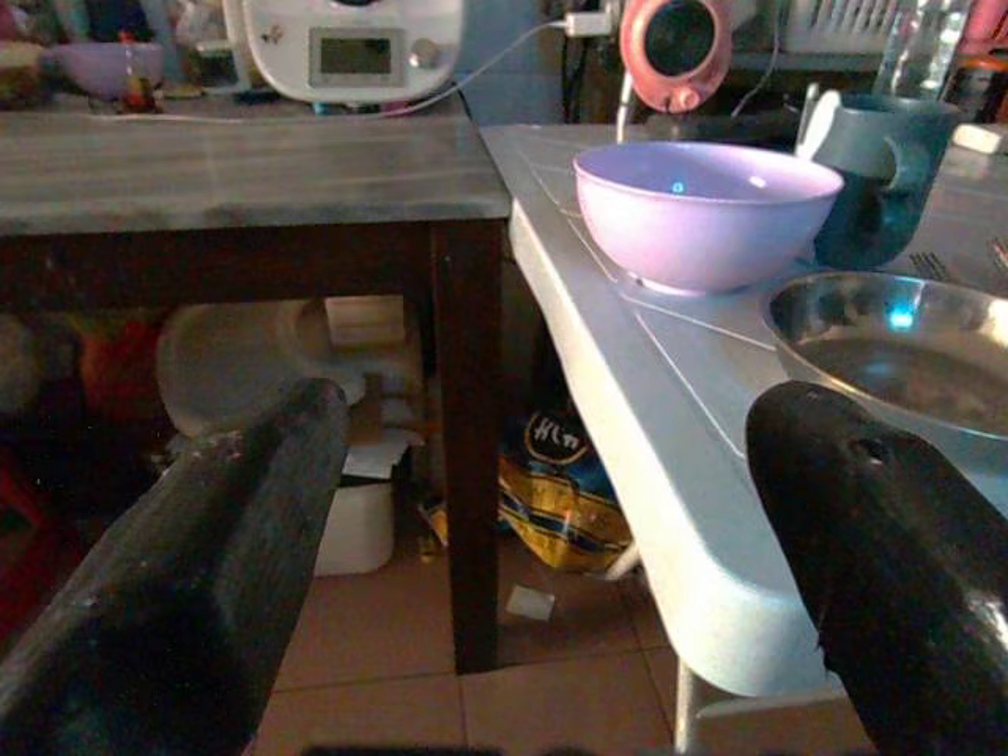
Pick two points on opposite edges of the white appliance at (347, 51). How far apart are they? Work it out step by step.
True span ≈ 26.1 cm
Endpoints: (251, 51), (459, 51)
Span in pixels = 459 − 251 = 208 px
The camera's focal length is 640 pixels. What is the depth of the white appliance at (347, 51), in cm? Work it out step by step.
Depth = focal length × true span / span in pixels = 640 × 26.1 / 208 = 80.3 cm
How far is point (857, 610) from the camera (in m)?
0.071
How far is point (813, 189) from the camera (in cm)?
35.8
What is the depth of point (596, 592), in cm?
103.7
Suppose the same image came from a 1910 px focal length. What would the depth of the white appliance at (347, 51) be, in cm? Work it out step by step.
Depth = focal length × true span / span in pixels = 1910 × 26.1 / 208 = 239.7 cm
